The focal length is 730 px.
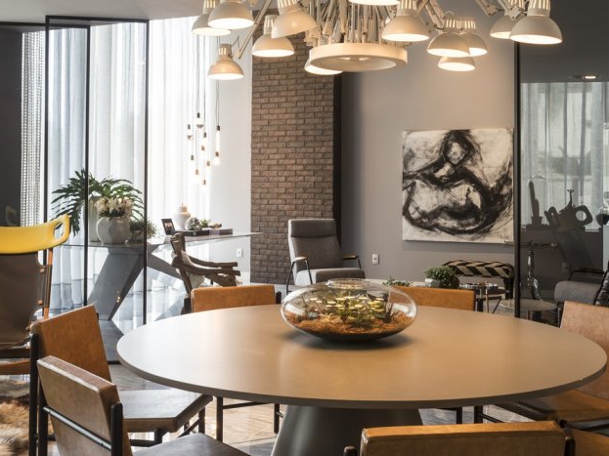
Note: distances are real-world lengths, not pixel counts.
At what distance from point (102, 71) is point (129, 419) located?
128 inches

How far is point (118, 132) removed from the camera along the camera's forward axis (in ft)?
16.3

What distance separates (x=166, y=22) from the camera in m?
9.58

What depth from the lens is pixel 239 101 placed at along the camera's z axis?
383 inches

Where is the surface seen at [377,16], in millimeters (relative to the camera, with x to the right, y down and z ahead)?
(280, -810, 2788)

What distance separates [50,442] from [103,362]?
3.84 ft

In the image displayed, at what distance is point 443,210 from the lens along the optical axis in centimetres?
830

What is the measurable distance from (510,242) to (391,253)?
1412 millimetres

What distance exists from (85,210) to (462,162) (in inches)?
181

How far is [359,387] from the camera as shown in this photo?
5.58 ft

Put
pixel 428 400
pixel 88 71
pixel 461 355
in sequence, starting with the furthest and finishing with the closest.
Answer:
pixel 88 71, pixel 461 355, pixel 428 400

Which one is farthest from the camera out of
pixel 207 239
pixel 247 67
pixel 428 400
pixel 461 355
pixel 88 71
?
pixel 247 67

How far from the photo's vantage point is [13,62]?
18.0ft

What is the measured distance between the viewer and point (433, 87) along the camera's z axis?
8.39 metres

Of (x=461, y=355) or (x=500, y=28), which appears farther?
(x=500, y=28)

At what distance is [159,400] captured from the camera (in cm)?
249

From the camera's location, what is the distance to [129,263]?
513 cm

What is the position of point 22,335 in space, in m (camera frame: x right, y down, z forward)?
(-1.66, 0.63, 4.30)

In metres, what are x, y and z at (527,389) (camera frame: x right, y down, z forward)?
(0.52, 0.37, 1.69)

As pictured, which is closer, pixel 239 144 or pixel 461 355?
pixel 461 355

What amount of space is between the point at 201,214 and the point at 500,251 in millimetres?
4156

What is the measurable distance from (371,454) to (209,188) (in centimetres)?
885

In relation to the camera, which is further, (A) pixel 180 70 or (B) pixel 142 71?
(A) pixel 180 70
